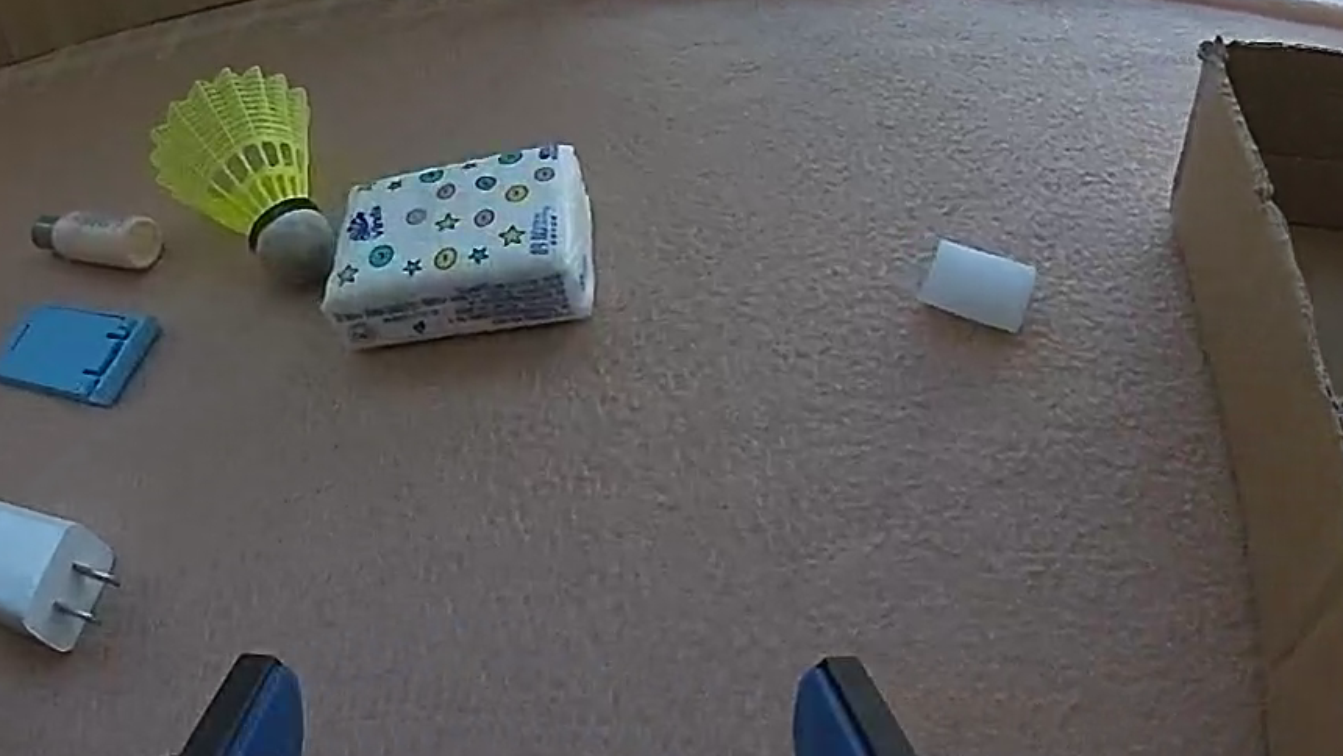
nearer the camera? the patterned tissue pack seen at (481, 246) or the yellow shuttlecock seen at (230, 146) Going with the patterned tissue pack.
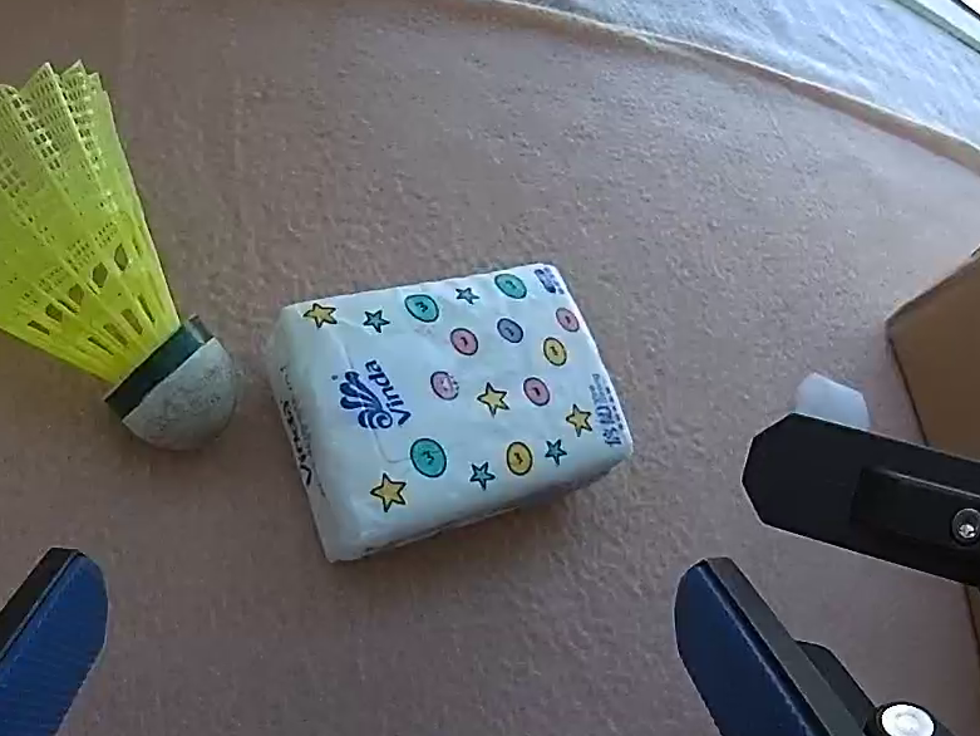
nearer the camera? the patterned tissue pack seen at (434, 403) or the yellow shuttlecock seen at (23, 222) Going with the yellow shuttlecock.
